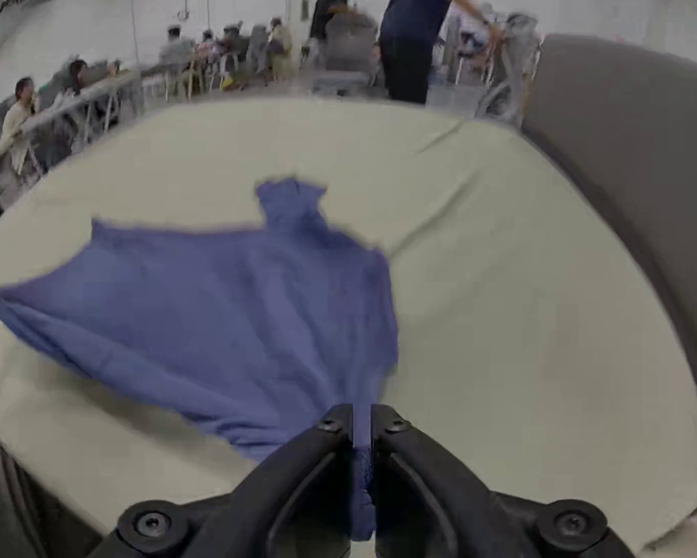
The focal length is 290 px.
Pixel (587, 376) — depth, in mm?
Looks like 263 millimeters.
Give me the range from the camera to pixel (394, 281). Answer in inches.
14.3 inches.
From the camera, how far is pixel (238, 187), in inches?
Estimated at 20.7 inches.
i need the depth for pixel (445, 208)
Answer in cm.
About 49.4 centimeters.
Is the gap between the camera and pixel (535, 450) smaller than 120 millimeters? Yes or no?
no
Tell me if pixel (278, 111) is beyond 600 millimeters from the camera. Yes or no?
yes
